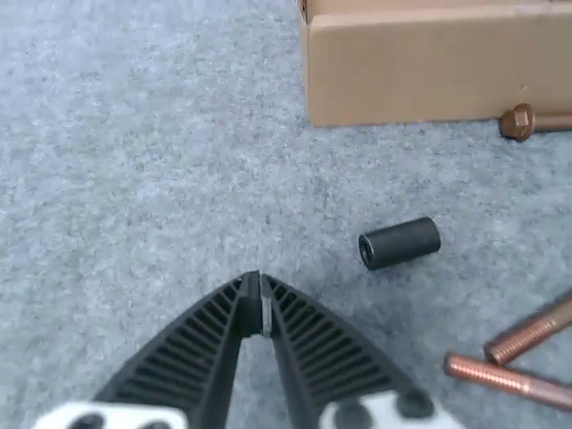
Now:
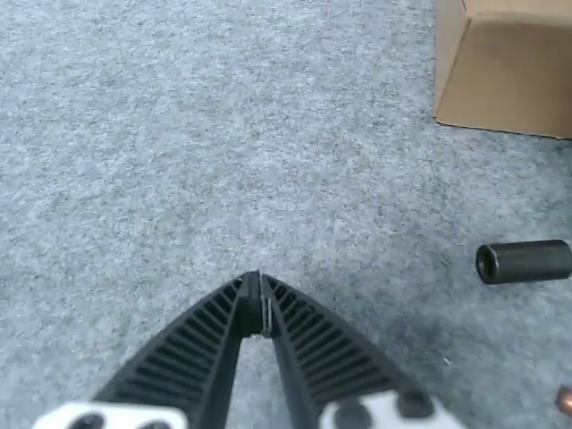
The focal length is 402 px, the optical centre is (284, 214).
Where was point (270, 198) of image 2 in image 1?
[159, 228]
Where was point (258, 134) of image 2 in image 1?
[142, 166]
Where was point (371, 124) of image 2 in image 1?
[251, 137]
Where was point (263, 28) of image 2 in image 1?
[137, 59]
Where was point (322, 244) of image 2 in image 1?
[214, 264]
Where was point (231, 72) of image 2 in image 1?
[109, 108]
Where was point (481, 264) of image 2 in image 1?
[364, 252]
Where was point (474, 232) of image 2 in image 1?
[355, 224]
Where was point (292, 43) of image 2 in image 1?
[168, 70]
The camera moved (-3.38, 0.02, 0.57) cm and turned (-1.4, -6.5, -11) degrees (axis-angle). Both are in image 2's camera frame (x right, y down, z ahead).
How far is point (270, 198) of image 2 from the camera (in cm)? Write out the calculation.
In image 1: (159, 228)
Lens distortion: small
Without the rotation = (159, 228) rotated by (1.4, 6.5, 11) degrees = (208, 199)
Shift in x = 208 - 270 = -62 px
Pixels from centre = 208 - 284 = -76 px
Depth = (focal length * move right - pixels from centre * move ahead) / shift = (402 * (-3.38) - (-76) * 0.57) / (-62) = (-1358.76 - (-43.32)) / (-62) = -1315.44 / (-62) = 21.2 cm
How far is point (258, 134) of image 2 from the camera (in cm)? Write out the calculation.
In image 1: (142, 166)
Lens distortion: small
Without the rotation = (142, 166) rotated by (1.4, 6.5, 11) degrees = (203, 136)
Shift in x = 203 - 258 = -55 px
Pixels from centre = 203 - 284 = -81 px
Depth = (focal length * move right - pixels from centre * move ahead) / shift = (402 * (-3.38) - (-81) * 0.57) / (-55) = (-1358.76 - (-46.17)) / (-55) = -1312.59 / (-55) = 23.9 cm
